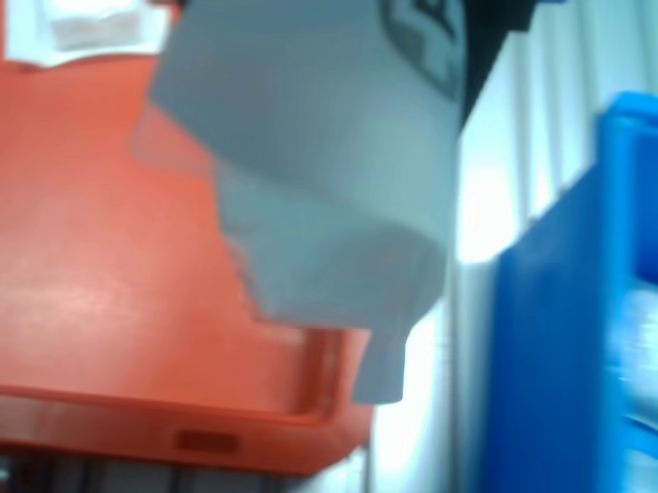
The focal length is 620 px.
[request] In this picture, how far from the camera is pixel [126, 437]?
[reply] 21.3 centimeters
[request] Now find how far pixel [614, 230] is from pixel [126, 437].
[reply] 17.4 centimeters
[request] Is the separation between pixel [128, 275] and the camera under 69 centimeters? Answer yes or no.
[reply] yes
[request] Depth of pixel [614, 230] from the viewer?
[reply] 20.3 centimeters
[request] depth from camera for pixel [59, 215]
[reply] 31.8 centimeters
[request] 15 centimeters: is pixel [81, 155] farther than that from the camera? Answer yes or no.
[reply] yes
